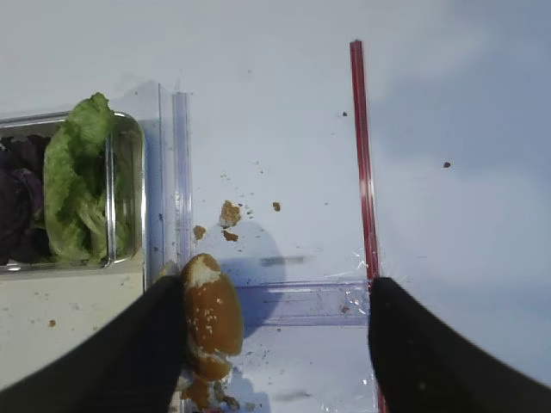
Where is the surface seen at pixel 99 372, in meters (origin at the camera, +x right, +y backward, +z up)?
(-0.030, -0.072, -0.031)

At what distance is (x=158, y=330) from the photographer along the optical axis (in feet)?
0.315

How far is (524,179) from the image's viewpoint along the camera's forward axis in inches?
13.51

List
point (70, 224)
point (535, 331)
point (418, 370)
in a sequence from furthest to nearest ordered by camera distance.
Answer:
1. point (70, 224)
2. point (535, 331)
3. point (418, 370)

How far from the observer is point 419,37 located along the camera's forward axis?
0.369 m

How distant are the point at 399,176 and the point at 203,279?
0.184 metres

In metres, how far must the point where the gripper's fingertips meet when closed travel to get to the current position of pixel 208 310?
0.184

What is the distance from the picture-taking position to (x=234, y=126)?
388 millimetres

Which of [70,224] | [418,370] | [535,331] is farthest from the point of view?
[70,224]

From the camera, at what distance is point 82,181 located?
352mm

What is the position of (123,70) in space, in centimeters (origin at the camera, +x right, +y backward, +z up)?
(-15.0, -41.1, 11.9)

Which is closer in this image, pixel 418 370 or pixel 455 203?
pixel 418 370

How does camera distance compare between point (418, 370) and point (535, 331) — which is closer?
point (418, 370)

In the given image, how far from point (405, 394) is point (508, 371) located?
25 mm

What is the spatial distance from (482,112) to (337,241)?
0.531ft

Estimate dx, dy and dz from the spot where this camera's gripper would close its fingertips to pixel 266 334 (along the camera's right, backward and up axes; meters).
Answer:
(-0.010, -0.244, -0.089)

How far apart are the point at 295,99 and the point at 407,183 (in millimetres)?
124

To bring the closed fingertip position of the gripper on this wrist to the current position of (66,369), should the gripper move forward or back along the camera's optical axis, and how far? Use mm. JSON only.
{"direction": "back", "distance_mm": 46}

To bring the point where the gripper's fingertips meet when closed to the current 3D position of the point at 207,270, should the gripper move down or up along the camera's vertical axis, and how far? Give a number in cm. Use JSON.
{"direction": "down", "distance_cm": 2.2}

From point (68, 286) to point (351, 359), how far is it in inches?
10.43

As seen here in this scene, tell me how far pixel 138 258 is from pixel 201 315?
0.124 metres

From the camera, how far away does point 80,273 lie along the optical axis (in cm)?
39.5

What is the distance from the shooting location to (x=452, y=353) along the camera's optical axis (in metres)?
0.079

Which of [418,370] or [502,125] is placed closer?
[418,370]

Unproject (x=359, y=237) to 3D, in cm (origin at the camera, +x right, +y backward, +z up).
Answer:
(7.0, -35.9, -3.8)

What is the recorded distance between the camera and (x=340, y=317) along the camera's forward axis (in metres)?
0.355

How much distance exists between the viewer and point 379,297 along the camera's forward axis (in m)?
0.109
